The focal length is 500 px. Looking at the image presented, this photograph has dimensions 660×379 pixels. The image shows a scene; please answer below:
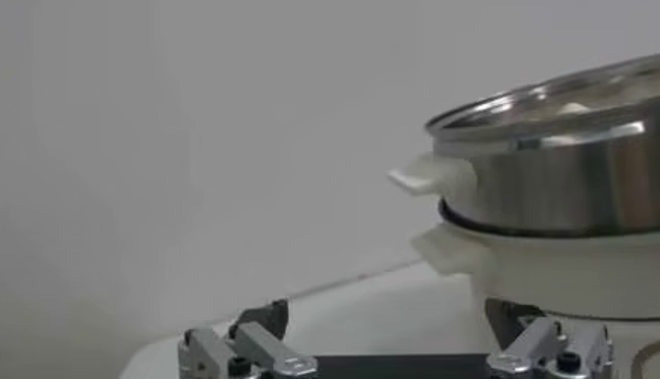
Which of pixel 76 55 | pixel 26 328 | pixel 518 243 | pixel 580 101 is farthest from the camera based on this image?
pixel 26 328

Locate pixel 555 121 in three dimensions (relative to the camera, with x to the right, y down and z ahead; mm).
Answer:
(128, -39, 274)

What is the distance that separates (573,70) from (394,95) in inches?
10.52

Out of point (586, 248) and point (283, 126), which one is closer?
point (586, 248)

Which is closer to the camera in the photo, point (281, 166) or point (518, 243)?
point (518, 243)

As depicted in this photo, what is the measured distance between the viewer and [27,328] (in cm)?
68.9

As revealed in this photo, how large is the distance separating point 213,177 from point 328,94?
0.623 ft

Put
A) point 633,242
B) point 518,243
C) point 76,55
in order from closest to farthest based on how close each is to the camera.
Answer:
1. point 633,242
2. point 518,243
3. point 76,55

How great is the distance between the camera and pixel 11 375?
698mm

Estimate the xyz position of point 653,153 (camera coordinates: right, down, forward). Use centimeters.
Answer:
(17.1, -1.9, 24.9)

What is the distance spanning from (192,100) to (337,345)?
358mm

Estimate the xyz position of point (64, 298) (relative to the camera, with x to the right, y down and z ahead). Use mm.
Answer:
(-355, 146, 686)

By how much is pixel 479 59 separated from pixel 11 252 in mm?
676

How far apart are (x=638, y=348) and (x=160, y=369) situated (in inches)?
20.54

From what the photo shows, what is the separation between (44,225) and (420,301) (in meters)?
0.49

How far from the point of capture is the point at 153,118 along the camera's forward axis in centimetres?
65.5

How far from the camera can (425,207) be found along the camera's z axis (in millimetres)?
711

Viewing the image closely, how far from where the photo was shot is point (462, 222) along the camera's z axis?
1.181 feet

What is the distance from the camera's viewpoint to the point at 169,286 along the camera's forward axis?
69.7 cm

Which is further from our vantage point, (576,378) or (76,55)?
(76,55)

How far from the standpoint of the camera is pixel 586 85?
492 millimetres

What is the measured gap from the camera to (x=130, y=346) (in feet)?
2.32

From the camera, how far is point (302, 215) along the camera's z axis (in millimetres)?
697
